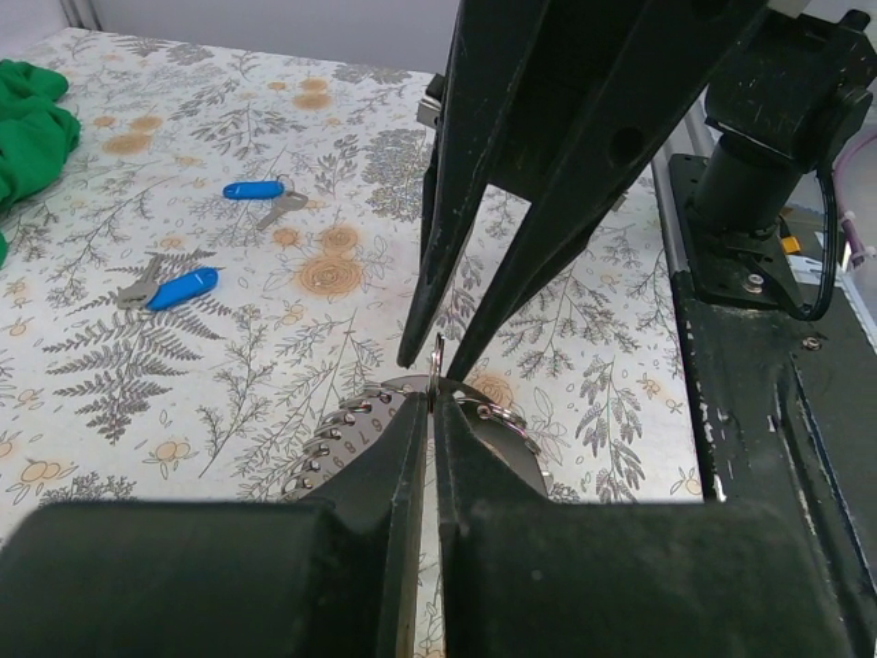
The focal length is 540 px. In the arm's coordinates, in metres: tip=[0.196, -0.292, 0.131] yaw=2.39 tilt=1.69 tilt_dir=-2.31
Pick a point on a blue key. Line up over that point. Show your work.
Blue key: pixel (199, 281)
Where the gripper would land: (417, 576)
Error right in the image ≈ -0.149 m
Error up in the image ≈ 0.180 m
Image right, in the arm's axes = (cos(yaw), sin(yaw)) = (cos(2.39), sin(2.39)) = (-0.731, 0.683)
Image up, in the arm's axes = (-sin(yaw), cos(yaw)) = (-0.683, -0.731)
Move = error right × image right + error up × image up = -0.149 × (-0.731, 0.683) + 0.180 × (-0.683, -0.731) = (-0.014, -0.233) m
Goal = tip + move = (0.196, -0.292) + (-0.014, -0.233) = (0.182, -0.525) m
Distance to move = √((-0.014)² + (-0.233)²) = 0.233 m
Lined up before moving (within 0.02 m)? 0.233 ≥ 0.02, so no
